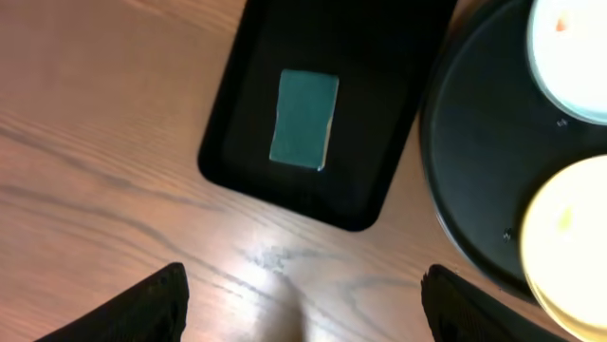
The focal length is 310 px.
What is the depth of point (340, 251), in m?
0.33
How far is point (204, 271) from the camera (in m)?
0.35
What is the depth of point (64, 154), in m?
0.35
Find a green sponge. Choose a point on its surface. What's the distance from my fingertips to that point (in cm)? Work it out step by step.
Where the fingertips would meet: pixel (302, 280), depth ≈ 9.5 cm
Green sponge: pixel (303, 121), depth ≈ 31.6 cm
Ahead = object depth − fingertip depth = 31.6 − 9.5 = 22.1 cm
Right of the fingertips ≈ -0.1 cm
Down from the fingertips ≈ -8.5 cm
Straight-line distance = √(ahead² + right² + down²) = √(22.1² + (-0.1)² + (-8.5)²) = 23.7 cm
